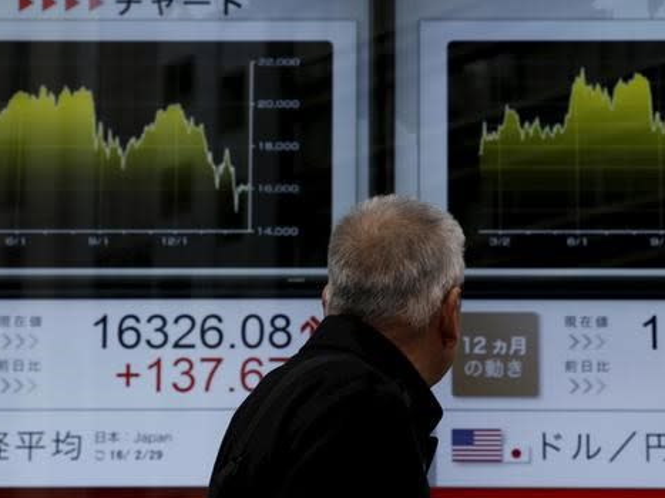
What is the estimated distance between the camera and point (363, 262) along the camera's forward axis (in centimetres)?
237

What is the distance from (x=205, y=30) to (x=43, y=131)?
2.11ft

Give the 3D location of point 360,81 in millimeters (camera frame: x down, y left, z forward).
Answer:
(-558, -95, 4312)

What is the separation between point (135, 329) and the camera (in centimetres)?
427

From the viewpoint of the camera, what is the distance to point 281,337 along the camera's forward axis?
4.24m

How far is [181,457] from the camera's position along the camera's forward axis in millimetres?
4191

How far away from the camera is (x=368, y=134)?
14.1 feet

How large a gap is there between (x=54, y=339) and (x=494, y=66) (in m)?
1.72

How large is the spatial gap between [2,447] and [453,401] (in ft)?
4.85

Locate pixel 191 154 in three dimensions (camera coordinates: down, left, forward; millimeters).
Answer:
(-315, 469, 4327)

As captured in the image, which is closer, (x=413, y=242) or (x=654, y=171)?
(x=413, y=242)

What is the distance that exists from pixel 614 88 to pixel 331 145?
0.97m

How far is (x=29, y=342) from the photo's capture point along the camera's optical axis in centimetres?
427

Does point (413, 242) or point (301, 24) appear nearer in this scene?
point (413, 242)

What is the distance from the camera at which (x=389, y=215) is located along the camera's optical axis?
2408 millimetres

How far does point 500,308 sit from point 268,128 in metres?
0.97

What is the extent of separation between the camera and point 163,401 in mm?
4225

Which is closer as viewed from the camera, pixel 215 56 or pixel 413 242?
pixel 413 242

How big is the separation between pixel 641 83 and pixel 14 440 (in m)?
2.38

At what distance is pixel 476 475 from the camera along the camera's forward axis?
4119 mm

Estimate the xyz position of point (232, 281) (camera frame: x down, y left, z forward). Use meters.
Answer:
(0.11, 0.33, 4.26)
